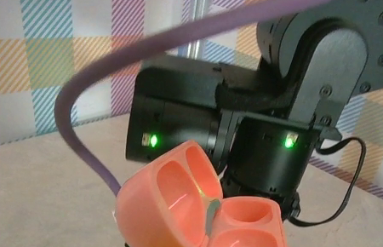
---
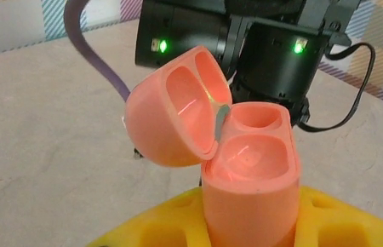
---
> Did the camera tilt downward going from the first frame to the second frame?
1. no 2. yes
2
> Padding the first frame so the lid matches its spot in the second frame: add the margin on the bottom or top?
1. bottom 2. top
1
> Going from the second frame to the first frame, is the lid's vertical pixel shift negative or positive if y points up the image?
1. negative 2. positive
1
